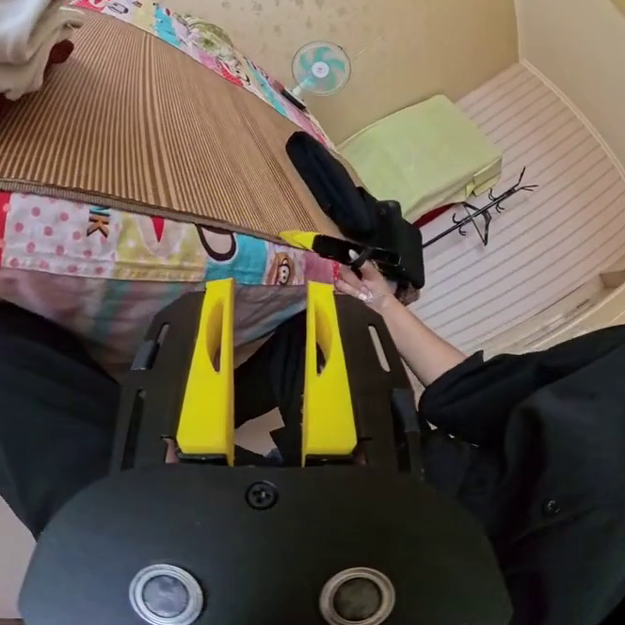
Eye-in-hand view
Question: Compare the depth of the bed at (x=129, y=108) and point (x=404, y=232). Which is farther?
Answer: Point (x=404, y=232)

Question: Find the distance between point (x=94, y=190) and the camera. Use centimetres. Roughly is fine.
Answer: Approx. 19 centimetres

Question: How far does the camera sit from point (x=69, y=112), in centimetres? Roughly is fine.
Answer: Approx. 18 centimetres

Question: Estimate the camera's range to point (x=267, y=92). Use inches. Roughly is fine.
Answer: Approx. 41 inches

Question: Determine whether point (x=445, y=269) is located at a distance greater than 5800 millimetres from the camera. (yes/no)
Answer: No

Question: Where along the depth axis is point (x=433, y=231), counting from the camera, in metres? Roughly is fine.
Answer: Approx. 2.33 metres

